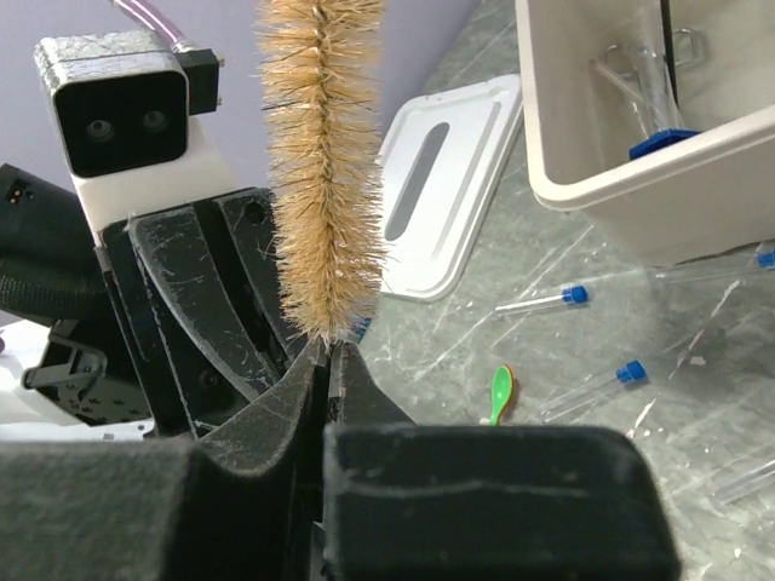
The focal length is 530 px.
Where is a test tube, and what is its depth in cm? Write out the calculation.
Pixel: (612, 384)
Edges: (542, 416), (645, 368)
Size in the image = √((645 − 542)² + (416 − 368)²) = 114 px
Real size ≈ 8.4 cm
Depth = focal length × real size / size in the image = 530 × 8.4 / 114 = 39.1 cm
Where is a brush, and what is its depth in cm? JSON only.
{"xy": [319, 33], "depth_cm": 10.7}
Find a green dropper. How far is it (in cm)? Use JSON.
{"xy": [505, 381], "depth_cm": 43.7}
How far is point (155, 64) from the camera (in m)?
0.170
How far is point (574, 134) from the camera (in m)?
0.399
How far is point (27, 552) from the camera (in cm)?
3.0
